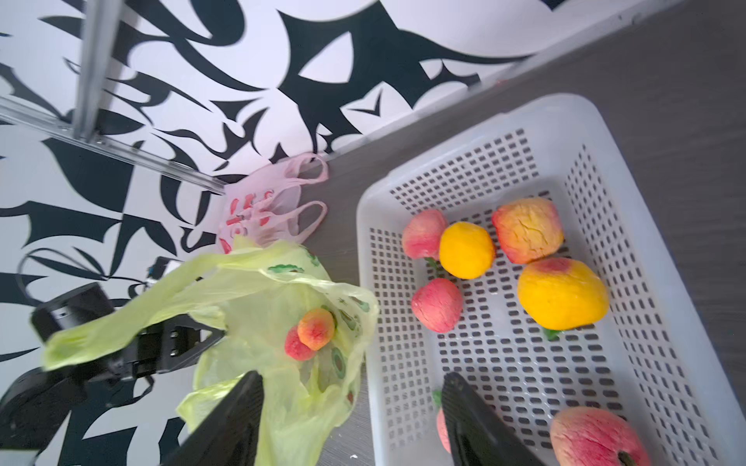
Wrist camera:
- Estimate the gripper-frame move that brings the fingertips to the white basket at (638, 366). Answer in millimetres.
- right 235 mm, down 103 mm, forward 91 mm
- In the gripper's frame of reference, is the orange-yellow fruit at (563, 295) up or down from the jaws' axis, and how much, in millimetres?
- down 62 mm
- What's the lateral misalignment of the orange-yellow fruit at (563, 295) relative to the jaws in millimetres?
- right 182 mm
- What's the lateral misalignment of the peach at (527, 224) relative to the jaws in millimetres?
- right 167 mm
